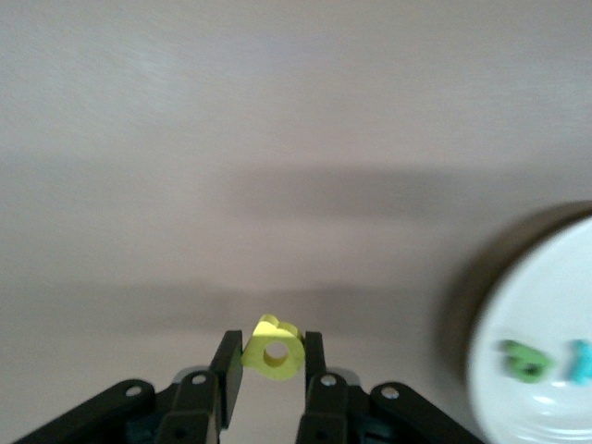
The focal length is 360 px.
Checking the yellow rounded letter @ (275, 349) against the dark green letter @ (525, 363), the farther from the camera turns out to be the dark green letter.
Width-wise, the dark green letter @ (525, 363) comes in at 3.1 centimetres.
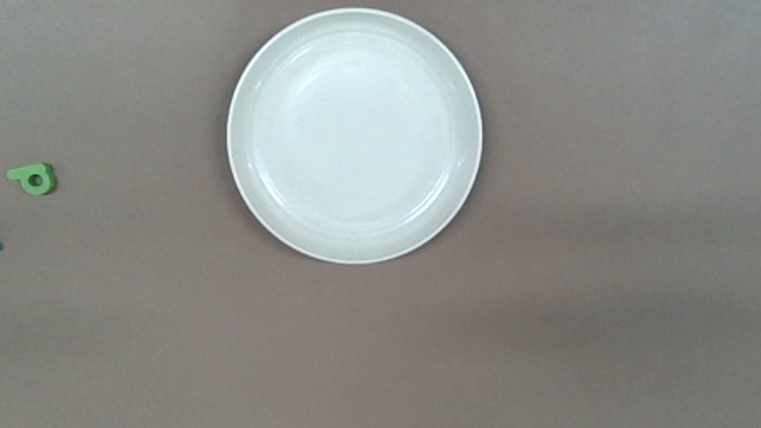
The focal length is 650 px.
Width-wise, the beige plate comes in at 19.9 centimetres.
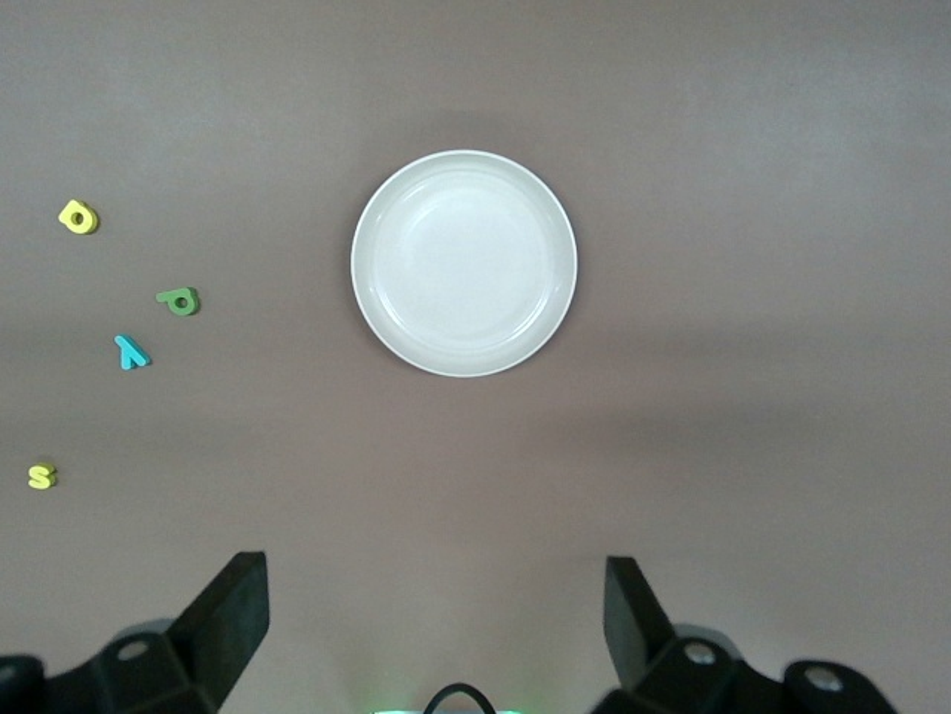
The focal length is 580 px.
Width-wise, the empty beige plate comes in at 19.8 centimetres.
